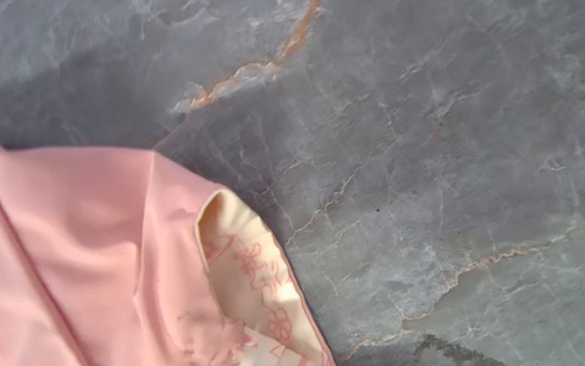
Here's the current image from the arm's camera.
From where the picture was taken, the spot at pixel (x=49, y=5) is about 0.20 metres away.
From where the picture was taken, the spot at pixel (x=539, y=271) is about 0.11 metres away.
From where the picture was taken, the spot at pixel (x=498, y=237) is about 0.12 metres away.
From where the picture was taken, the spot at pixel (x=210, y=42) is about 0.16 metres away.
From where the picture was taken, the spot at pixel (x=344, y=272) is about 0.14 metres away.
